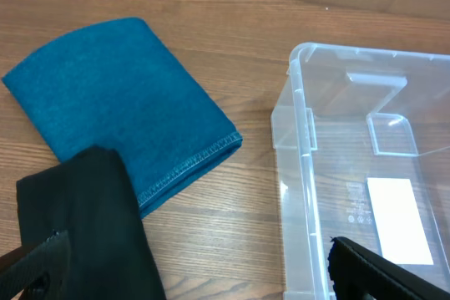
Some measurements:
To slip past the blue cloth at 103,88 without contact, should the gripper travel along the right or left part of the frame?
right
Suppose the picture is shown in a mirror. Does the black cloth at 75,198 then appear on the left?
no
